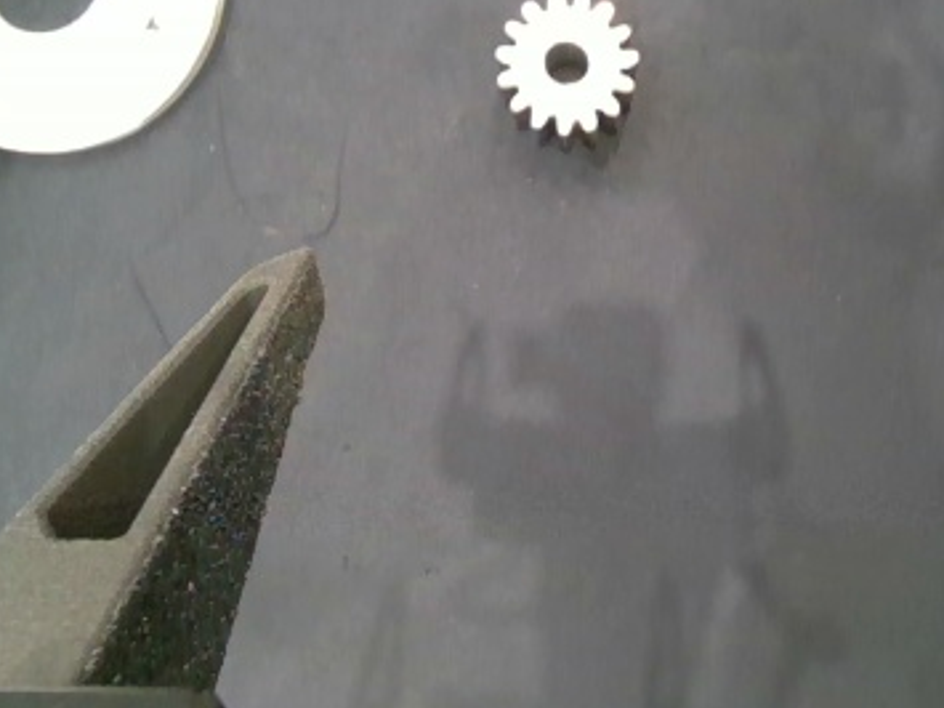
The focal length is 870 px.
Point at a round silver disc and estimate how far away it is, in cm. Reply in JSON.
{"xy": [70, 86], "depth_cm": 32.6}
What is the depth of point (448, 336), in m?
0.333
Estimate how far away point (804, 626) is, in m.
0.332
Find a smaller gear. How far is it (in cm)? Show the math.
Position in the image: (567, 59)
Endpoints: (510, 45), (630, 89)
Size in the image = √((630 − 510)² + (89 − 45)²) = 128 px
Actual size ≈ 4.4 cm
Distance = focal length × actual size ÷ size in the image = 870 × 4.4 ÷ 128 = 29.9 cm
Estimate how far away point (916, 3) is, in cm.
32.7
